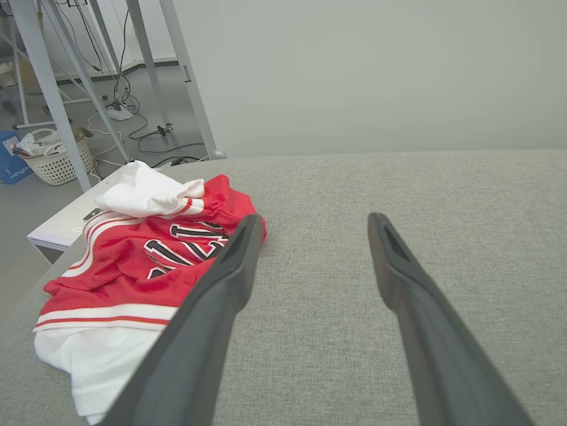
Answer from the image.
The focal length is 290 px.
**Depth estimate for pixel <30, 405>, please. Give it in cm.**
It's 22.4 cm away.

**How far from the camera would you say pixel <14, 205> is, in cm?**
121.7 cm.

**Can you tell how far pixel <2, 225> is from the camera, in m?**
1.115 m from the camera.

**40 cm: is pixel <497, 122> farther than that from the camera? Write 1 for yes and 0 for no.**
1

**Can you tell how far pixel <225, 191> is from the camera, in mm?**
The depth is 276 mm.

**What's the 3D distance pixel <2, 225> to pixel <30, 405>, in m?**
About 1.250 m, straight-line.

